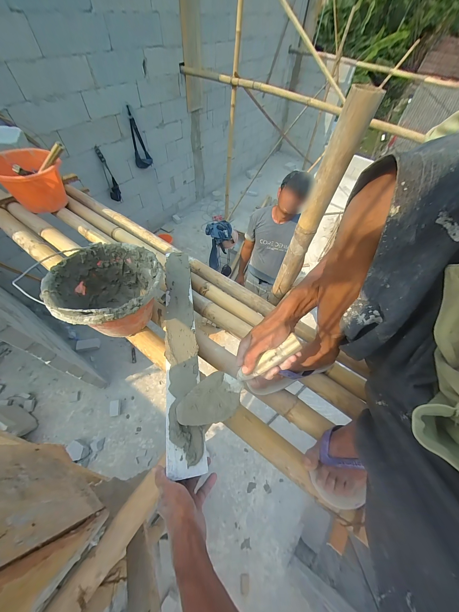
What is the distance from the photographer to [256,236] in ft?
5.11

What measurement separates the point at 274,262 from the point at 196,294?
1.07m

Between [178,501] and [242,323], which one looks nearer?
[178,501]

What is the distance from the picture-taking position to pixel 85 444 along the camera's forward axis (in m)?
1.85

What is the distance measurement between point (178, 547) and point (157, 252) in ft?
2.53

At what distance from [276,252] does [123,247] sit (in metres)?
1.19

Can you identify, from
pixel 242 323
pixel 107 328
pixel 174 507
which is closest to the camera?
pixel 174 507

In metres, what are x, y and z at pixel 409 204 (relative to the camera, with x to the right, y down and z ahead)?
(0.150, -0.084, 0.175)

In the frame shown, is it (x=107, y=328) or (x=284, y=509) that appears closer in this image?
(x=107, y=328)

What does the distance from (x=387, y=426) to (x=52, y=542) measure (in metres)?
0.50

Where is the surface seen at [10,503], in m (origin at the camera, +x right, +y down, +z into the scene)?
(-0.291, 0.261, 0.280)

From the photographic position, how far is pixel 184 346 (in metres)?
0.52

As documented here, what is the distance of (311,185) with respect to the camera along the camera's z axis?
123.0cm

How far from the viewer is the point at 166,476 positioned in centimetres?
37.5

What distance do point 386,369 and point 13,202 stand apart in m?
1.41

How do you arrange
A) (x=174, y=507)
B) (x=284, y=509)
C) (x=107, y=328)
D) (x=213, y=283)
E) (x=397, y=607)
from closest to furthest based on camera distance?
(x=397, y=607) < (x=174, y=507) < (x=107, y=328) < (x=213, y=283) < (x=284, y=509)

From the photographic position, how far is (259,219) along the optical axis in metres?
1.52

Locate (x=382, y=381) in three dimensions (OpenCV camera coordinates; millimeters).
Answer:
(270, 133, 372)

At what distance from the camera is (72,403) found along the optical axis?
81.55 inches

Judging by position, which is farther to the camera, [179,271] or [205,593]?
[179,271]

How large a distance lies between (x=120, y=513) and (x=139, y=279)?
0.54m

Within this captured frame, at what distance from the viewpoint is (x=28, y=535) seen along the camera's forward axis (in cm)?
26.5

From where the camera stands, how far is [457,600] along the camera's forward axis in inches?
5.24
